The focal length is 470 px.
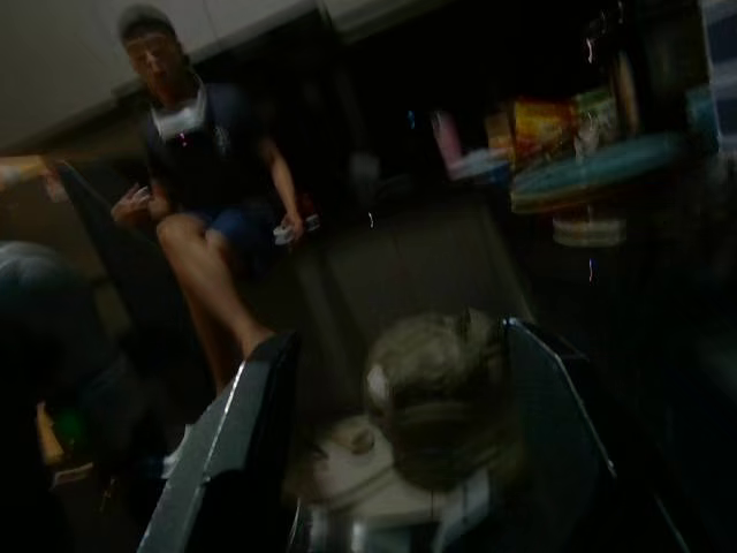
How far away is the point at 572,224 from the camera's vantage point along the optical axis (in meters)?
0.548

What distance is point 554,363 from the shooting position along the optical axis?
8.5cm

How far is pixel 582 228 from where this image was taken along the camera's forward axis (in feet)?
1.716

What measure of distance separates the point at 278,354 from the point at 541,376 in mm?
52

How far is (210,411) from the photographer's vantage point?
7.8 cm

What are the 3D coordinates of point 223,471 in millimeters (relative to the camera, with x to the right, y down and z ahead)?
(-20, 29, 65)

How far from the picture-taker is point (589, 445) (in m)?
0.071

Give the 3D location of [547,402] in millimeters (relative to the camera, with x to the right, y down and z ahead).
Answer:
(34, 26, 87)

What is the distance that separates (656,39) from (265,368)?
102.9cm

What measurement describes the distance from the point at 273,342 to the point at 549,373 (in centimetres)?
5.5

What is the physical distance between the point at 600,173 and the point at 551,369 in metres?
0.514

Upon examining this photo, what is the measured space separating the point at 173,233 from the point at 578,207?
89.9 cm

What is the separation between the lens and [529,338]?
99 mm

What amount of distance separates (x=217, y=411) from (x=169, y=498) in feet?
0.048

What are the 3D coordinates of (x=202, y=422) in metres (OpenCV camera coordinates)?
(-0.027, 0.026, 0.077)

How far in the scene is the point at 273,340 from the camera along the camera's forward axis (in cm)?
9.8

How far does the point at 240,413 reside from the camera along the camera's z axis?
0.075m

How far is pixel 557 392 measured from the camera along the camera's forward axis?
0.083 meters
